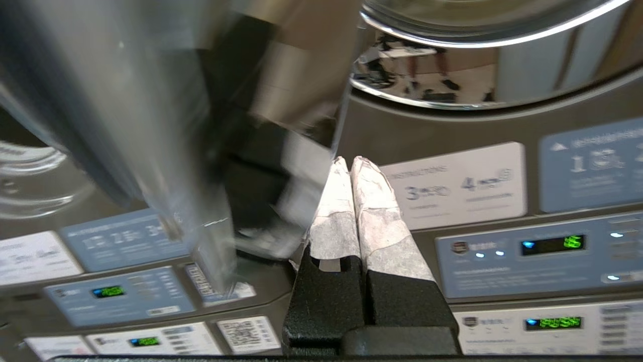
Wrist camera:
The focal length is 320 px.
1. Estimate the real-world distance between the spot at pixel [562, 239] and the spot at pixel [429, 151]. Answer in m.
roughly 0.204 m
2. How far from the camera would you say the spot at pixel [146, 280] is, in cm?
roughly 57.6 cm
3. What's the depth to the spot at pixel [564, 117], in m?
roughly 0.339 m
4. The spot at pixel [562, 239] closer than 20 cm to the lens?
no
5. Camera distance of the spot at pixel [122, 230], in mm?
roughly 532 mm
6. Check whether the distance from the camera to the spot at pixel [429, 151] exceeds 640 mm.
no
